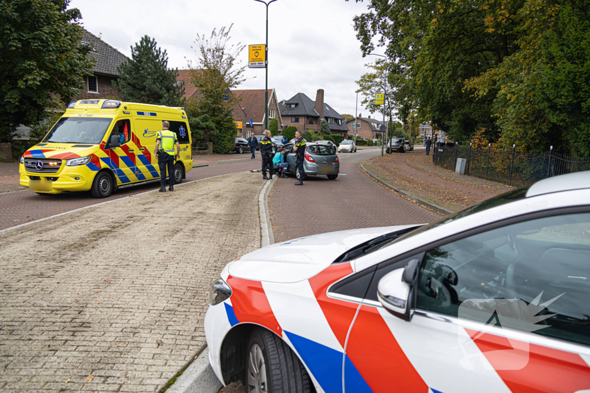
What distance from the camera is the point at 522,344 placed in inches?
52.5

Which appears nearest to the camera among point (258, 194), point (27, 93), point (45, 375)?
point (45, 375)

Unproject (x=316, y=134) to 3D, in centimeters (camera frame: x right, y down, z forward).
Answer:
(390, -1124, 6856)

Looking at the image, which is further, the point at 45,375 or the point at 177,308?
the point at 177,308

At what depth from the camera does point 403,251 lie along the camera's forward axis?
5.59ft

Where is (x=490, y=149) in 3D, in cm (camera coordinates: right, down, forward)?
(905, -216, 1756)

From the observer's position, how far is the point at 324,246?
2393 mm

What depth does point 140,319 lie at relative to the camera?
345cm

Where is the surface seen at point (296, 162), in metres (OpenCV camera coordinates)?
(0.06, -1.32, 14.77)

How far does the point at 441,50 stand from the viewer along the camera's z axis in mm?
20984

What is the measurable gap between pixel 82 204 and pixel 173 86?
20470 millimetres

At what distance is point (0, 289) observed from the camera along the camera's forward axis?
397 centimetres

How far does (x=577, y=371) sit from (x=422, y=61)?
2299cm

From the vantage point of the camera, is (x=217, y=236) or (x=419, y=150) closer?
(x=217, y=236)

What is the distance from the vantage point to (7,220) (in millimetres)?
7441

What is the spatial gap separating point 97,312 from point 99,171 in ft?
24.8

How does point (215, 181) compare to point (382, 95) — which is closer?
point (215, 181)

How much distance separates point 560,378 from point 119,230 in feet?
21.5

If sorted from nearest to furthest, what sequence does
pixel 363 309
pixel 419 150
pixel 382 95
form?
1. pixel 363 309
2. pixel 382 95
3. pixel 419 150

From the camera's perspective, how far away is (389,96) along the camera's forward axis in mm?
49625

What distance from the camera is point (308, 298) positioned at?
189 cm

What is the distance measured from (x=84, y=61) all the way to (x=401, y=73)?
964 inches

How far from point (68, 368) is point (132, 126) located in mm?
9595
